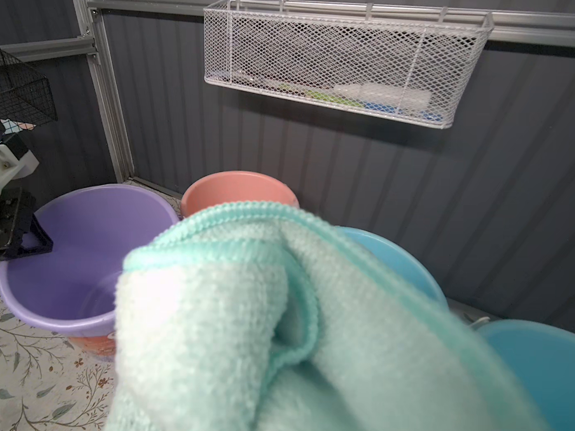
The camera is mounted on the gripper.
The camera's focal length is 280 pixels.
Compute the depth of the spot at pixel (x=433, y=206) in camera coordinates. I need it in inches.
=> 23.3
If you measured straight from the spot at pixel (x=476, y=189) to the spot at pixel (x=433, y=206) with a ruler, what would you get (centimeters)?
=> 7.1
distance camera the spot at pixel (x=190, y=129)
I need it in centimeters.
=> 73.1
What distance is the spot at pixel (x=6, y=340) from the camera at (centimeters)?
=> 41.6
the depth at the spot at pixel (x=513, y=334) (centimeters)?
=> 38.5
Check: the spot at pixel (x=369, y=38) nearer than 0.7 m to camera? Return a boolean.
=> true
